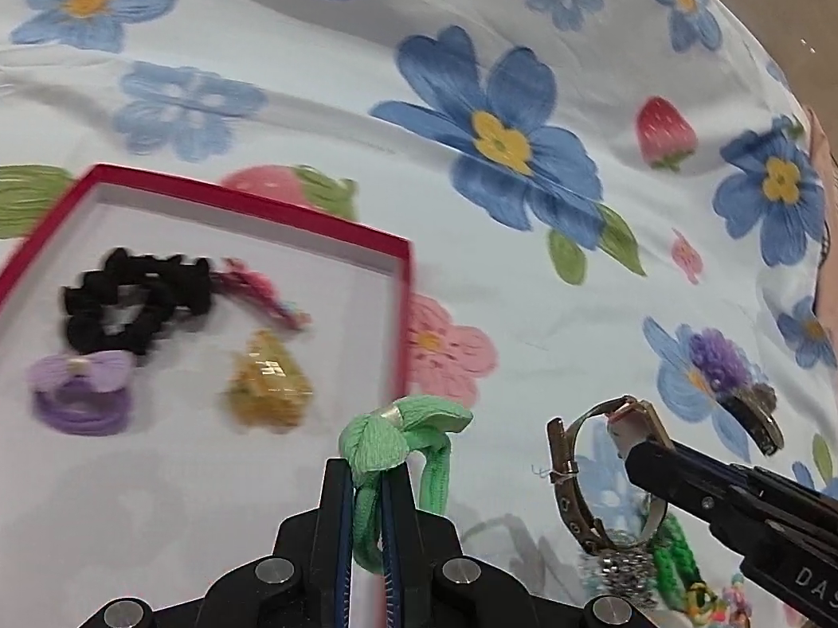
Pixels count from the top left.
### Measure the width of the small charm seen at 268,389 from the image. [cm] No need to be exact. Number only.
3

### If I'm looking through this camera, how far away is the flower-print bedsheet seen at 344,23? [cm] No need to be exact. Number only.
39

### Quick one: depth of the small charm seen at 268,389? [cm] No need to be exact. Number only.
21

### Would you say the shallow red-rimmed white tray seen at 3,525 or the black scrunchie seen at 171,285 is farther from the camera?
black scrunchie

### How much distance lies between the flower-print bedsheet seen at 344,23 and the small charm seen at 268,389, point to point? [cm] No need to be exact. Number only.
37

